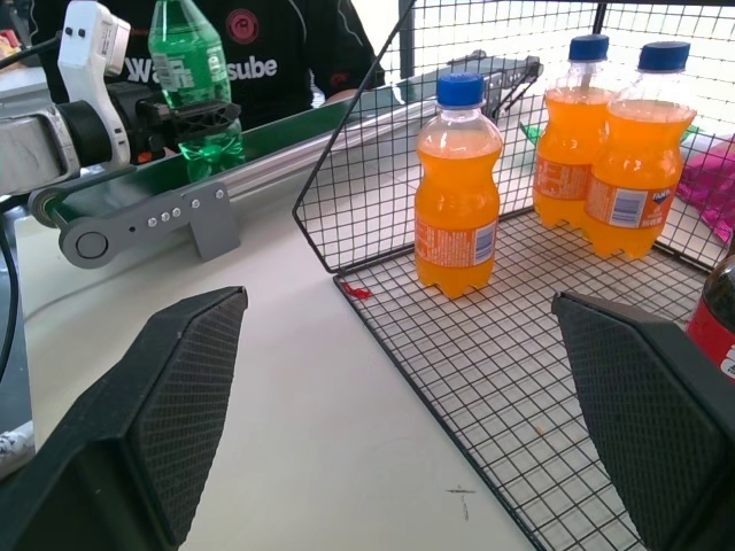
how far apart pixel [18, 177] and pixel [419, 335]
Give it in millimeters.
~310 millimeters.
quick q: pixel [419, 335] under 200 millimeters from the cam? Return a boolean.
False
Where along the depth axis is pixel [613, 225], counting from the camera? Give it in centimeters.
~36.0 centimeters.
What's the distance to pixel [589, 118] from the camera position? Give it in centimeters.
~36.2 centimeters.
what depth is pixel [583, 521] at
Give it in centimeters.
~21.3 centimeters.
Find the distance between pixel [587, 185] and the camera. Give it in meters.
~0.384 meters.
